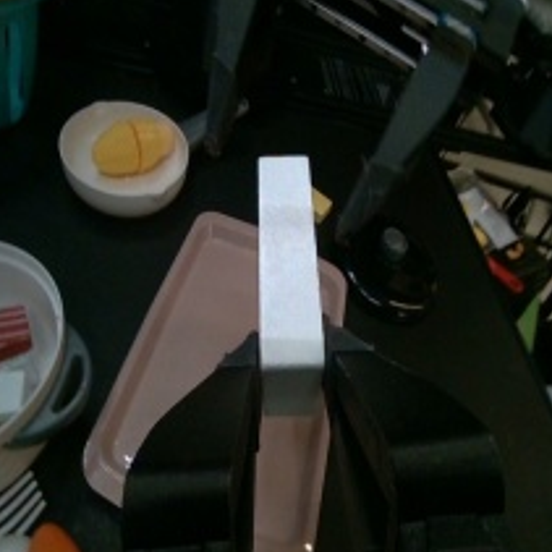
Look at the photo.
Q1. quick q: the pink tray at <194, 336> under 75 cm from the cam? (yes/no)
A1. yes

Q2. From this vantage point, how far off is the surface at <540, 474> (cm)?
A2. roughly 34.7 cm

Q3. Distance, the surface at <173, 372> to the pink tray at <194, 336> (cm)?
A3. roughly 3.1 cm

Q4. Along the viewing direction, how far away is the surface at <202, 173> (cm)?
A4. roughly 45.0 cm

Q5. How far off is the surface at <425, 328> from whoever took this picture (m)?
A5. roughly 0.408 m

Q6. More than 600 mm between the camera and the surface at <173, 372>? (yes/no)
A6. no

